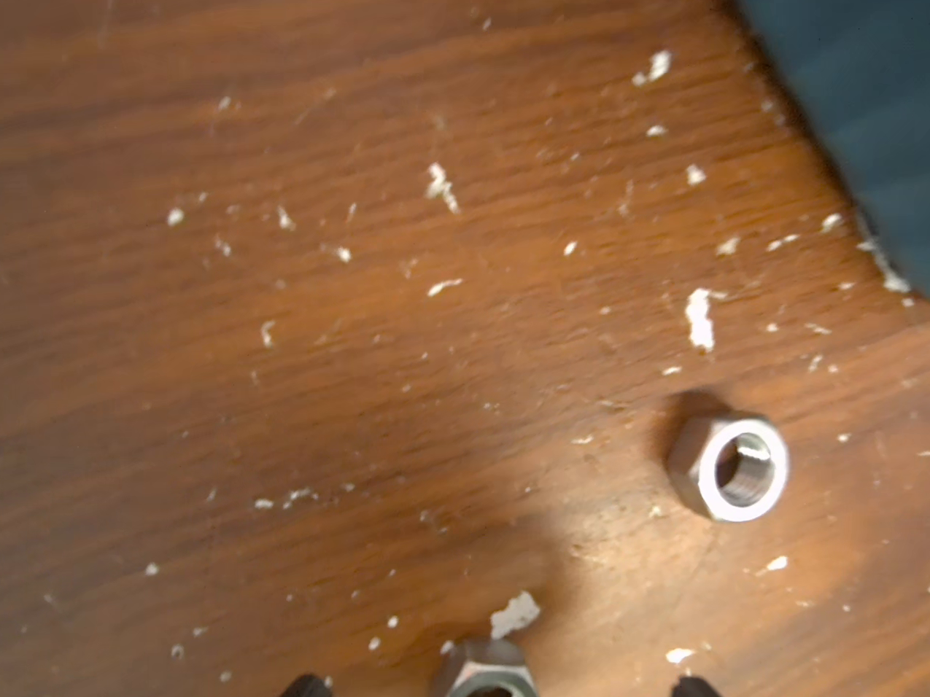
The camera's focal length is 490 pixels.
Operator: What's the horizontal offset of the silver nut at (729, 459) from the tool tip in this view? I need it in mm.
Robot: Right by 60 millimetres.
Operator: How far is the silver nut at (729, 459) beyond where the jaws currently end, along the gripper axis? I need it in mm.
Robot: Around 44 millimetres.
Operator: Determine, in the wrist camera frame, whether the TCP must shift up or down to point straight at the silver nut at (729, 459).
Robot: Up.
